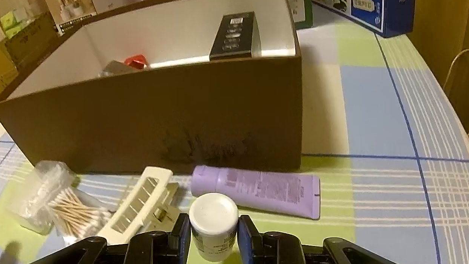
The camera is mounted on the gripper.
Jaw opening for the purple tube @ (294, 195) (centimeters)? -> Around 3.1 cm
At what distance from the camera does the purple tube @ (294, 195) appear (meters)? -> Around 0.226 m
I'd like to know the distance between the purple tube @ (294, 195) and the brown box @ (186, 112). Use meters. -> Around 0.112 m
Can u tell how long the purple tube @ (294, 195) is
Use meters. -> Around 0.111 m
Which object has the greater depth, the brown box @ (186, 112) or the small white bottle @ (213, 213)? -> The brown box
